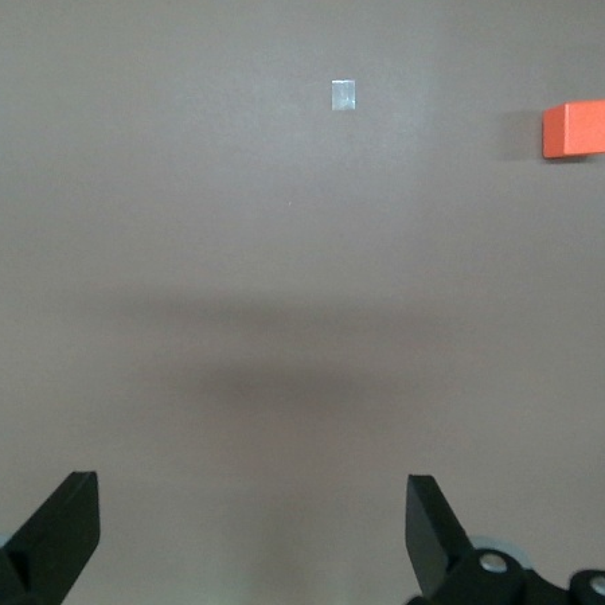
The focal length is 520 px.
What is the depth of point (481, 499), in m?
0.623
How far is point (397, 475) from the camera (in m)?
0.621
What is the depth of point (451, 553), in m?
0.114
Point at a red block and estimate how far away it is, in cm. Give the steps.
Position in the image: (577, 127)
Endpoints: (578, 101), (581, 154)
Size in the image = √((581 - 578)² + (154 - 101)²) = 53 px
Physical size ≈ 5.2 cm
Depth = focal length × physical size / size in the image = 520 × 5.2 / 53 = 51.0 cm
